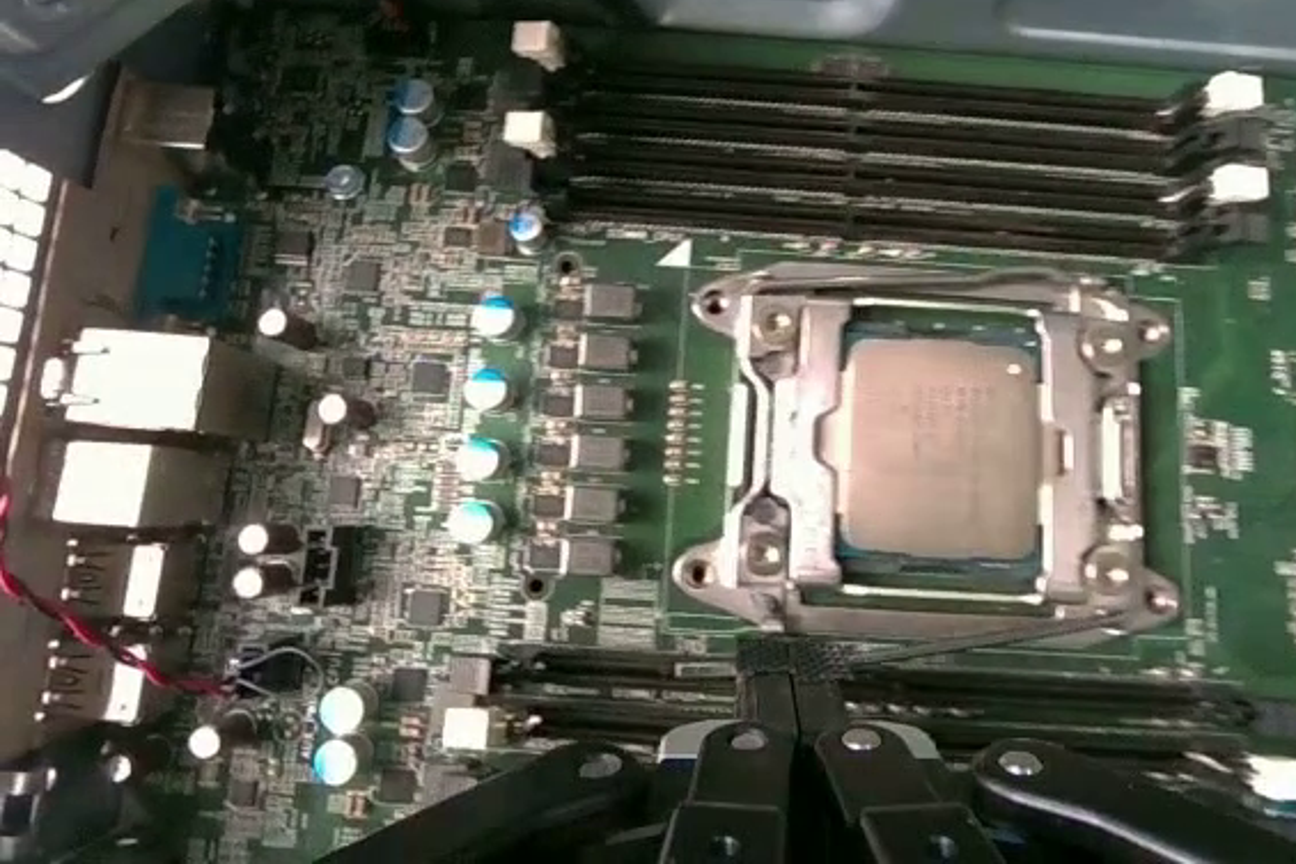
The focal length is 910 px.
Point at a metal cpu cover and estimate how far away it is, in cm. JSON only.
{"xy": [966, 452], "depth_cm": 18.2}
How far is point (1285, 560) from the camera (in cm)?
18.7
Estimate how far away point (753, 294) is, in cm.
19.1
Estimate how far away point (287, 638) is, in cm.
17.5
